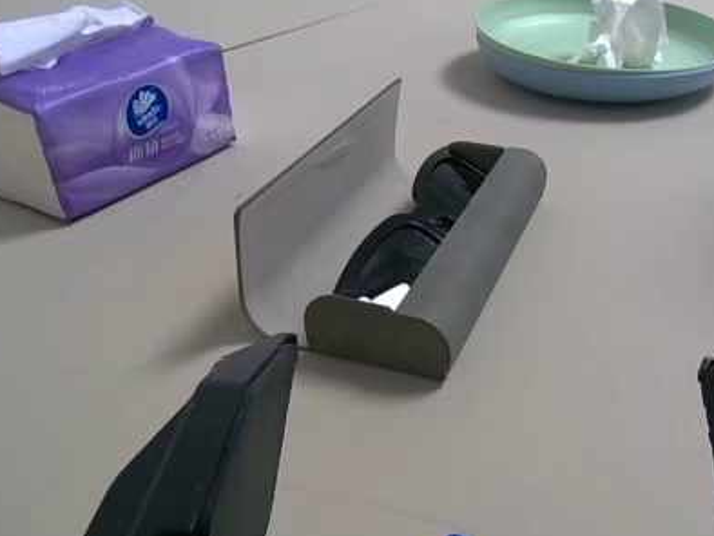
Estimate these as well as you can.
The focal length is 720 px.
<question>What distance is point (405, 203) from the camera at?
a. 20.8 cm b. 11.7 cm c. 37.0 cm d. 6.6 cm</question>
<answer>c</answer>
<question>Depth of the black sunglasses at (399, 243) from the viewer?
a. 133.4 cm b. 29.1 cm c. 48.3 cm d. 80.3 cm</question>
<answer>b</answer>
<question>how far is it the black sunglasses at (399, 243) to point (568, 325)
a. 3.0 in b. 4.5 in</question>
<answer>a</answer>
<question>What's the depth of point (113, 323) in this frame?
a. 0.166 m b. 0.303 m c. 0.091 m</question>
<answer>b</answer>
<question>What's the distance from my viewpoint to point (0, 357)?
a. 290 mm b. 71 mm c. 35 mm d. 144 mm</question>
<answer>a</answer>
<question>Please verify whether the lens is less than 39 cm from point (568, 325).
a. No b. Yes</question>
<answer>b</answer>
